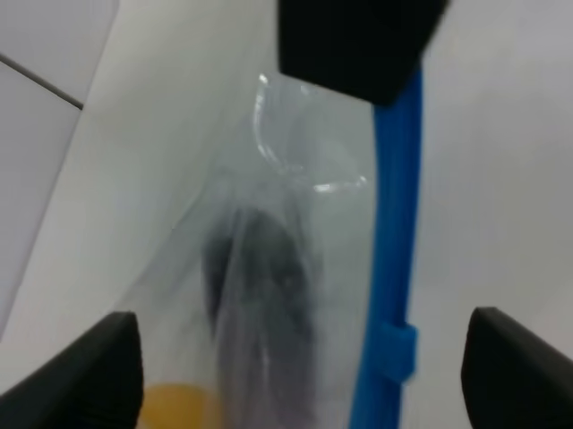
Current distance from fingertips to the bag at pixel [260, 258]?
Around 4.8 inches, I'd say.
